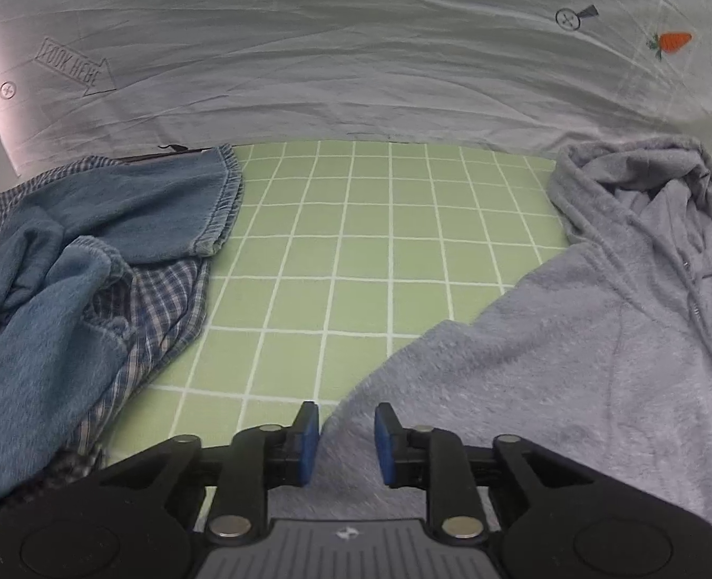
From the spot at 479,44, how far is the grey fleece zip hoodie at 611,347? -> 33.6 cm
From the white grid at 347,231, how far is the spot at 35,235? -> 25.4 cm
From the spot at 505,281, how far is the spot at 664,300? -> 13.4 cm
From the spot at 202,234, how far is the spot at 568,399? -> 27.3 cm
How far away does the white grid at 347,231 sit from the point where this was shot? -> 30.4 cm
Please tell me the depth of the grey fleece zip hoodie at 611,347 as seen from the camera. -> 20.4 cm
